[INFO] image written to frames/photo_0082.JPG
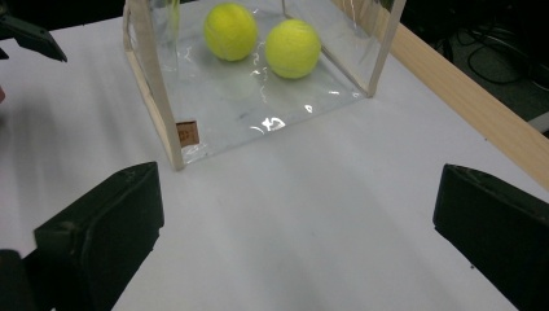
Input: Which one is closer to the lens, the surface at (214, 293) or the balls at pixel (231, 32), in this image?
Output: surface at (214, 293)
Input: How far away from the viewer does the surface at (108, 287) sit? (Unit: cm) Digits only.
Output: 6.0
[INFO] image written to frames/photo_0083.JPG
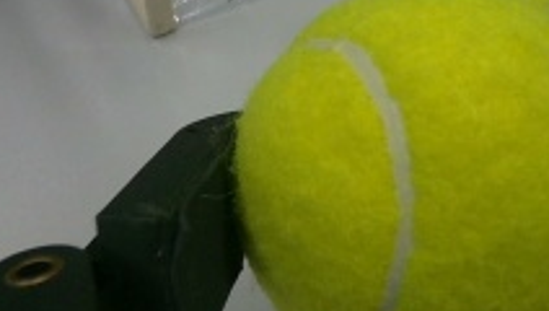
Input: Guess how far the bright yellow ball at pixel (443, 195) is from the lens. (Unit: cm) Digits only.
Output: 5.4
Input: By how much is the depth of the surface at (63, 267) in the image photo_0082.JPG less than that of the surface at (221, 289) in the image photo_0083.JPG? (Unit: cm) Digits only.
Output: 2.8
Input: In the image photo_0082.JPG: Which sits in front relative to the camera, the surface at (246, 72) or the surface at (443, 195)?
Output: surface at (443, 195)
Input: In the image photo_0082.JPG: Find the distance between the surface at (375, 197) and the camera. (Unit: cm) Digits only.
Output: 27.3
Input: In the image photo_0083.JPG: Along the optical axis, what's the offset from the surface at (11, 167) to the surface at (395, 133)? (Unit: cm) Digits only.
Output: -14.9
